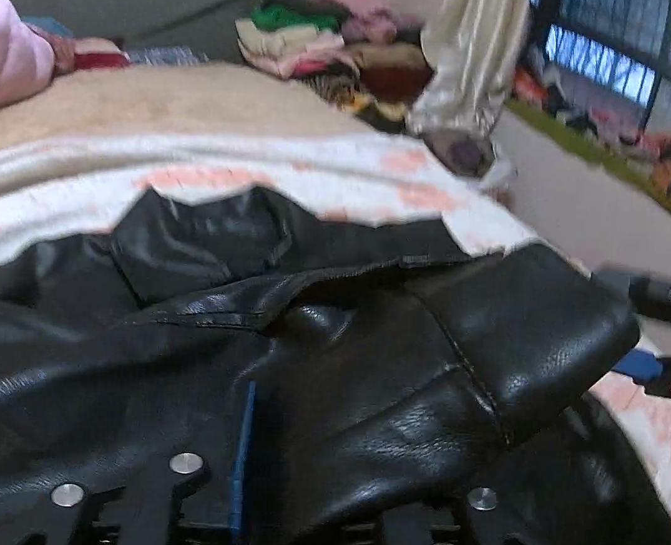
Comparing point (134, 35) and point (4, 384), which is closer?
point (4, 384)

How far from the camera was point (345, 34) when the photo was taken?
1542 millimetres

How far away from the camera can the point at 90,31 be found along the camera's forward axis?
1.25 meters

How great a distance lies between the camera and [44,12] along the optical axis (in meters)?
1.07

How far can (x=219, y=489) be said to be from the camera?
0.207 ft

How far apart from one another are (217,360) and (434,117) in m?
1.84

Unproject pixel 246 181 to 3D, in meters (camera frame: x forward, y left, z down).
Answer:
(0.463, 0.109, -0.116)

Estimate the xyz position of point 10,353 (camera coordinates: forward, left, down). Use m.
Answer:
(0.134, 0.155, 0.038)

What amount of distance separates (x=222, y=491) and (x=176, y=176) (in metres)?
0.43

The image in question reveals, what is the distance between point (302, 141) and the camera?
0.69 metres

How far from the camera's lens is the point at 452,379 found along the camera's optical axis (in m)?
0.08

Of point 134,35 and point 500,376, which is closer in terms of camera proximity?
point 500,376

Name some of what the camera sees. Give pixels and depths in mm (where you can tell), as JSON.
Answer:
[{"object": "window", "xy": [651, 15]}, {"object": "black leather jacket", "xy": [165, 352], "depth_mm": 170}, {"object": "curtain", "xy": [477, 27], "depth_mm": 1522}, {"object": "tan bed sheet", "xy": [165, 102], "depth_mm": 780}, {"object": "sleeve", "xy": [545, 352], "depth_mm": 78}]

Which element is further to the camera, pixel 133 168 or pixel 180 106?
pixel 180 106

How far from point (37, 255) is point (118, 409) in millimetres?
165

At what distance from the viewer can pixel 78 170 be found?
1.228 feet

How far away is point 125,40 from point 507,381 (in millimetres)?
1982

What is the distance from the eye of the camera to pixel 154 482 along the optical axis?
0.06 m
